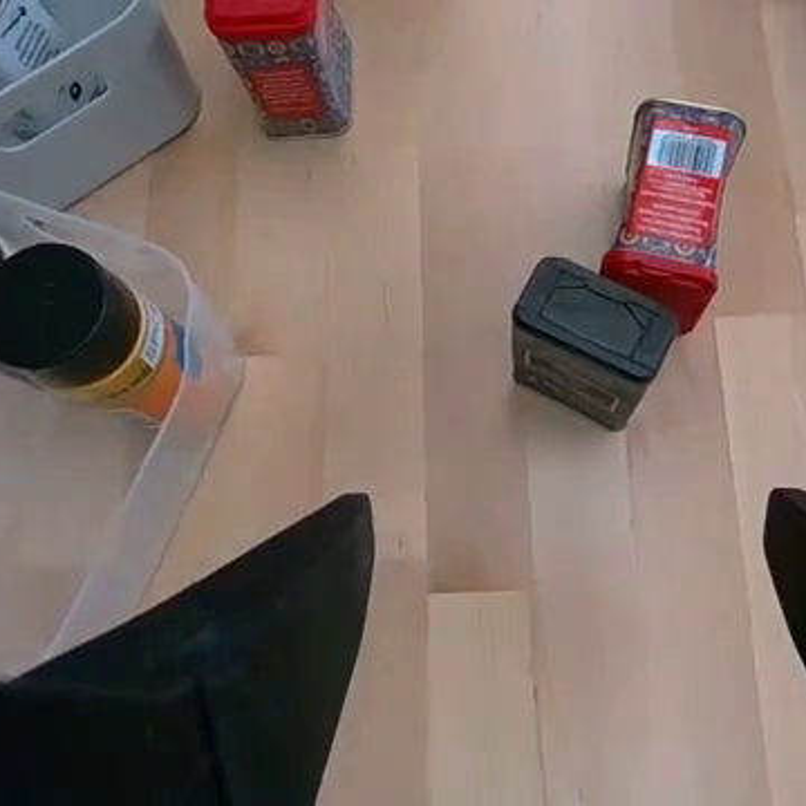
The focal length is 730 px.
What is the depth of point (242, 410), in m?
0.35
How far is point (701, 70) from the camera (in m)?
0.39
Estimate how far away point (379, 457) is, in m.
0.34
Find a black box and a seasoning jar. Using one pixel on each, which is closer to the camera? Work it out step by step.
Black box: pixel (594, 334), depth: about 26.7 cm
Seasoning jar: pixel (70, 325), depth: about 23.8 cm
Comparison: 23.8 < 26.7
Answer: seasoning jar
